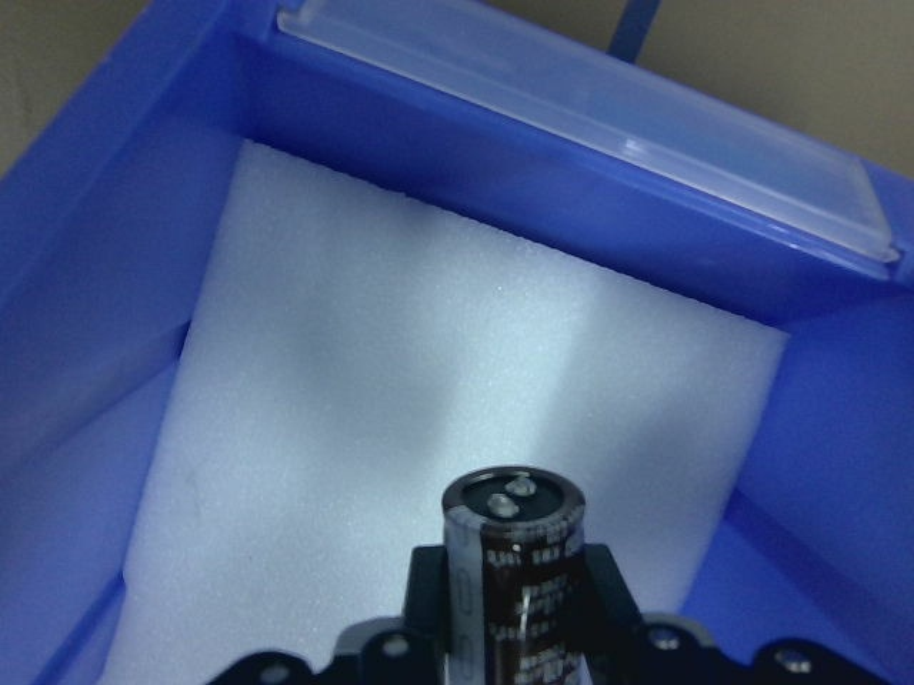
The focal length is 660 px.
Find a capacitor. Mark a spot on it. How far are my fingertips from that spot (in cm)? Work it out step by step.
Where the fingertips would meet: at (510, 586), depth ≈ 16.0 cm
Capacitor: at (511, 517), depth ≈ 12.7 cm
Ahead = object depth - fingertip depth = 12.7 - 16.0 = -3.3 cm
Right of the fingertips ≈ -0.2 cm
Down from the fingertips ≈ -2.5 cm
Total distance = sqrt(ahead^2 + right^2 + down^2) = sqrt((-3.3)^2 + (-0.2)^2 + (-2.5)^2) = 4.1 cm
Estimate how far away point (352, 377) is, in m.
0.21
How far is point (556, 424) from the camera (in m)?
0.22
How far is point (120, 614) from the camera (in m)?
0.22
